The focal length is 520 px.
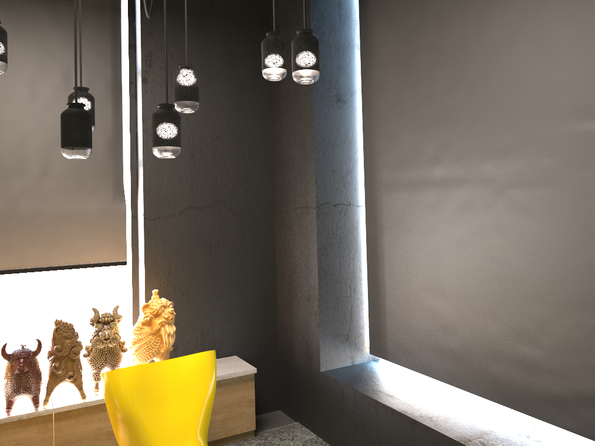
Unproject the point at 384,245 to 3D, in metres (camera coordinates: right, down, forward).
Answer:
(0.65, 0.16, 3.87)

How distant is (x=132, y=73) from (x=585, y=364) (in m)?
3.62

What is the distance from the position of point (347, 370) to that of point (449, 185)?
1599mm

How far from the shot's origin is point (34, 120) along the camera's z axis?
3.74m

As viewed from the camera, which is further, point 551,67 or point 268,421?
point 268,421

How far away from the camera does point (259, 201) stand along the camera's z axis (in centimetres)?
439

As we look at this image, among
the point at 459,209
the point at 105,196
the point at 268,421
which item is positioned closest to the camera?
the point at 459,209

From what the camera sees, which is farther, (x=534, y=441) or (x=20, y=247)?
(x=20, y=247)

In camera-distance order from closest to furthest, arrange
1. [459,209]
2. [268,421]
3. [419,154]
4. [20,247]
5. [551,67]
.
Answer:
[551,67]
[459,209]
[419,154]
[20,247]
[268,421]

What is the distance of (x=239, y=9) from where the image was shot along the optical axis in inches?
168

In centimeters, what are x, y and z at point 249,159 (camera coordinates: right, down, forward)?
(-40, -54, 434)

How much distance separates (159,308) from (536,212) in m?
2.39

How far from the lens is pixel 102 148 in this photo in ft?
13.0

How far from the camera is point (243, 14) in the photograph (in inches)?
169

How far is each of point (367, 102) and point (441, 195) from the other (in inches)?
41.4

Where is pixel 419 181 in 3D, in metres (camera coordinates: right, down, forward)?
(0.83, -0.28, 3.51)

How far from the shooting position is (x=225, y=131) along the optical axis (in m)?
4.23

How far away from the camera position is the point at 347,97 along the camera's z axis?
4.00 meters

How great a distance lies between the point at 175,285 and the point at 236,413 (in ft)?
3.43

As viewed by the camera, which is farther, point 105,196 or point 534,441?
point 105,196

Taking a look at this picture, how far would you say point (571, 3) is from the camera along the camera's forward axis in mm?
2495

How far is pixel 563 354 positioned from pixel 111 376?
234cm

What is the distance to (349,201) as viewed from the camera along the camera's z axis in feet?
13.2
